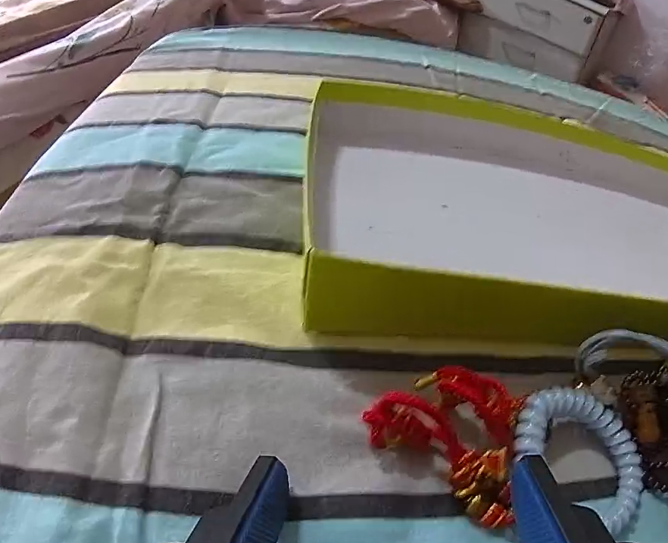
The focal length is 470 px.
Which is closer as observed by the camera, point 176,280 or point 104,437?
point 104,437

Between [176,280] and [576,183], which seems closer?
[176,280]

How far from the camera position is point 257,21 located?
808 millimetres

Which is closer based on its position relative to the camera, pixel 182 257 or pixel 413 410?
pixel 413 410

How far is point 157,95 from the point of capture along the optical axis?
0.288 meters

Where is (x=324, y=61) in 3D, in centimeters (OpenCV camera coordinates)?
(-1.3, -17.5, 36.0)

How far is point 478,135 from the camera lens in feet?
0.865

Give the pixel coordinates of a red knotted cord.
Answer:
(447, 419)

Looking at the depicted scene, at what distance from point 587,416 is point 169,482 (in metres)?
0.135

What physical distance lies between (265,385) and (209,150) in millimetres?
145

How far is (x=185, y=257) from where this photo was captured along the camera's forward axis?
17.7 cm

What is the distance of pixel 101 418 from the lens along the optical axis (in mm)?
124

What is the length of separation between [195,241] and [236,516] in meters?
0.122

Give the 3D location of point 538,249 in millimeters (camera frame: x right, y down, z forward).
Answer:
(96, -13, 207)

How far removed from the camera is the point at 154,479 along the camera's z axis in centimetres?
11.4

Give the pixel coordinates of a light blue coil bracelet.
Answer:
[591, 458]

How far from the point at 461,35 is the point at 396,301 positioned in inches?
54.62

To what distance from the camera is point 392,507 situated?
11.6cm

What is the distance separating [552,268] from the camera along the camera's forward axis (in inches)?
7.79

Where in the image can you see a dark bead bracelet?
(666,426)

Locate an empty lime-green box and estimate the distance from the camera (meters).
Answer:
[483, 300], 0.145 meters
